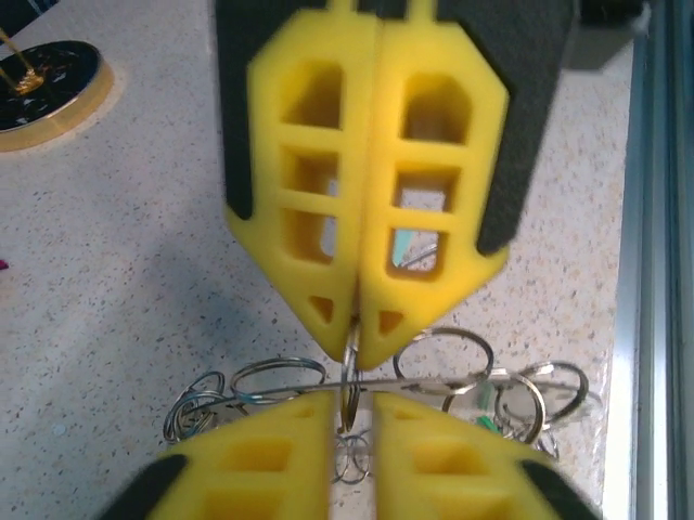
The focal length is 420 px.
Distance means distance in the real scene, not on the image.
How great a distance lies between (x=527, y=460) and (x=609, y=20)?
89 mm

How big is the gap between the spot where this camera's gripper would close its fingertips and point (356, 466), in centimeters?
13.8

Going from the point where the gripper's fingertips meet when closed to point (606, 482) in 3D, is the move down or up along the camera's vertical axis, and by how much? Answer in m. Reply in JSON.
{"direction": "down", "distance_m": 0.069}

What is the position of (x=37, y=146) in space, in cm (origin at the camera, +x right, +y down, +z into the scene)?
(-29.6, -10.8, 39.9)

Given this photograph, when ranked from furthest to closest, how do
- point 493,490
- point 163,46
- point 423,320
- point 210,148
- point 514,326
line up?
1. point 163,46
2. point 210,148
3. point 514,326
4. point 423,320
5. point 493,490

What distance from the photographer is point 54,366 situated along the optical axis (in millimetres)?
266

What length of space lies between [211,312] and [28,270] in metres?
0.160

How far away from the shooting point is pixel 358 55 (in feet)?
0.206

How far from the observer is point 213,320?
0.884 feet

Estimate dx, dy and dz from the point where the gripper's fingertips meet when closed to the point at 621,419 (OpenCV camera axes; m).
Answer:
(0.135, 0.045, 0.114)

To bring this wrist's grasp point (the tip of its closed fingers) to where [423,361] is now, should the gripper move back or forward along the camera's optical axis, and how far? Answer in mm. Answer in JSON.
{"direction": "forward", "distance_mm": 143}

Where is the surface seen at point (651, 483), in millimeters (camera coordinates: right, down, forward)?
(141, 104, 194)

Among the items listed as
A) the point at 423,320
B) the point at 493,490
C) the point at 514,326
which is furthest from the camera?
the point at 514,326

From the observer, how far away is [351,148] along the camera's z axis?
0.068 meters

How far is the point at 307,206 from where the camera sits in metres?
0.074

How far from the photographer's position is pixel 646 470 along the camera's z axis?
0.196 metres

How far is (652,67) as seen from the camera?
1.142 feet

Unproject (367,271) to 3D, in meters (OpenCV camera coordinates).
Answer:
(0.004, 0.002, 0.077)

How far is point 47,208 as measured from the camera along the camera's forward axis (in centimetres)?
34.9

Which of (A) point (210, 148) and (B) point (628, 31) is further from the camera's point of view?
(A) point (210, 148)

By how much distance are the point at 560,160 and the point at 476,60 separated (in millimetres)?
279

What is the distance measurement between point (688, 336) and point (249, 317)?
0.819 feet

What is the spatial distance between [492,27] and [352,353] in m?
0.062

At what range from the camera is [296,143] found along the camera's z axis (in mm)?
70

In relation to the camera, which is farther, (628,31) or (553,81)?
(628,31)

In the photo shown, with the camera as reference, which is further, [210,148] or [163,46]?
[163,46]

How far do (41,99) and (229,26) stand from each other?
457mm
